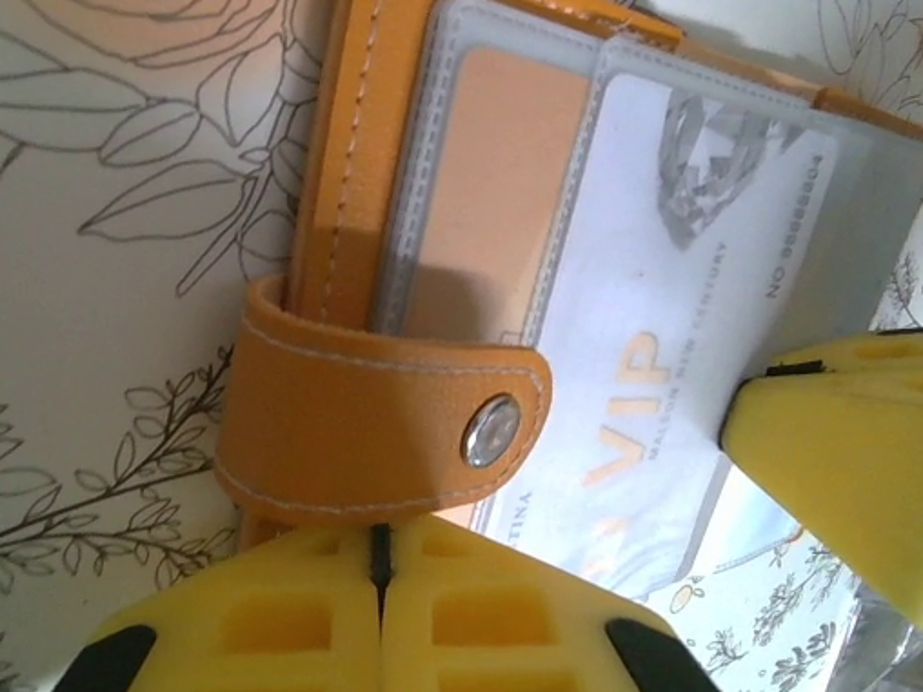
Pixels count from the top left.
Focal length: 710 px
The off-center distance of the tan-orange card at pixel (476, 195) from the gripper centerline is 12 mm to the right.
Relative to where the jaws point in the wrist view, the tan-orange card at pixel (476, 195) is 44 mm up.
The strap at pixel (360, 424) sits 28 mm from the gripper's fingertips.
